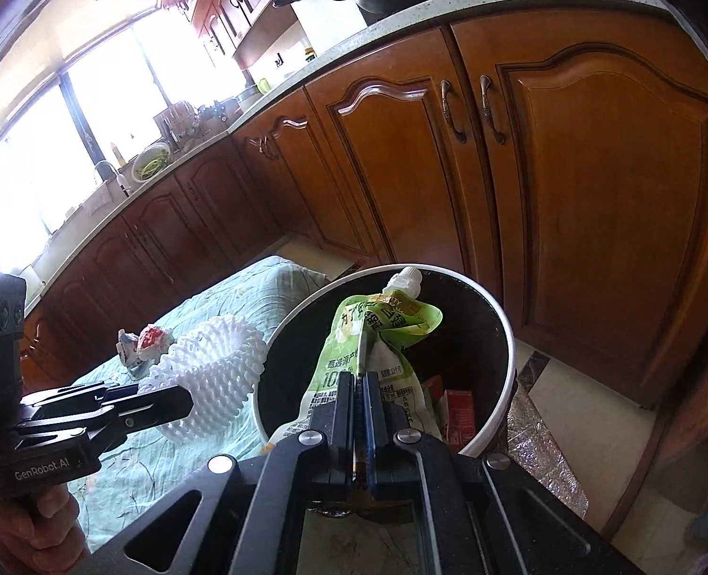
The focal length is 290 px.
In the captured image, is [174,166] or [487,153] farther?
[174,166]

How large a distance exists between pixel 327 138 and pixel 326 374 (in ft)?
2.439

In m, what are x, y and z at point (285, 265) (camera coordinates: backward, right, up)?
(-0.446, -0.107, 0.035)

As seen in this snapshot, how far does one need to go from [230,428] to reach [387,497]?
0.715 ft

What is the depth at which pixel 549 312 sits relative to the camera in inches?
19.94

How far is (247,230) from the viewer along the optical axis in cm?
155.0

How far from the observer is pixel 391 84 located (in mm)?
442

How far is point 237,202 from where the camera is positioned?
57.57 inches

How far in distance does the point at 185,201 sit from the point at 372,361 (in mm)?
1545

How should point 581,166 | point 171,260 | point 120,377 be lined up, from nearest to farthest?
point 581,166, point 120,377, point 171,260

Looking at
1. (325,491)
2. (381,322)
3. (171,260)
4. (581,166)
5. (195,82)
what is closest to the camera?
(325,491)

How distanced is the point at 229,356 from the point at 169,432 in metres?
0.062

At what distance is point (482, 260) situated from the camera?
584 mm

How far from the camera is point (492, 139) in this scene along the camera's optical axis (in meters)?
0.383

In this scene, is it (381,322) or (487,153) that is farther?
(487,153)

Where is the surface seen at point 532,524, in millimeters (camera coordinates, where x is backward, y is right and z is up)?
(-43, 45, -58)

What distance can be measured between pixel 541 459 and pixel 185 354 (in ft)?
1.466

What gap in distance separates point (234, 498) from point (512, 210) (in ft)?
1.743

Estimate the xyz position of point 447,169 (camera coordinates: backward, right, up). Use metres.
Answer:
(-0.503, 0.176, 0.225)

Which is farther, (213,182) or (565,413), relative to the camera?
(213,182)

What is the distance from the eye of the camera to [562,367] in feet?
1.832

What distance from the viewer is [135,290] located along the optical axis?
125.6 centimetres

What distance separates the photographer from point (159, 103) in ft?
4.762
